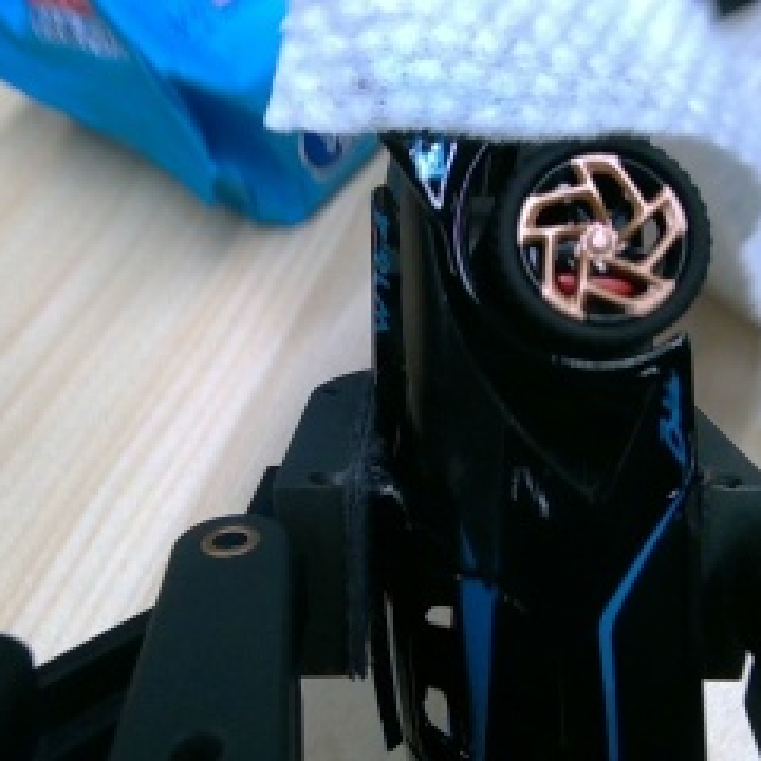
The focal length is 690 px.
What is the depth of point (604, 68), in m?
0.07
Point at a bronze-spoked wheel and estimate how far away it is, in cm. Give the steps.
Pixel: (597, 261)
Endpoints: (494, 219), (707, 272)
Span in pixels = √((707 - 494)² + (272 - 219)²) = 219 px
Physical span ≈ 2.3 cm
Depth = focal length · physical span / span in pixels = 690 · 2.3 / 219 = 7.2 cm
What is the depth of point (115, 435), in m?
0.18
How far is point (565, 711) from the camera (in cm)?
7.0
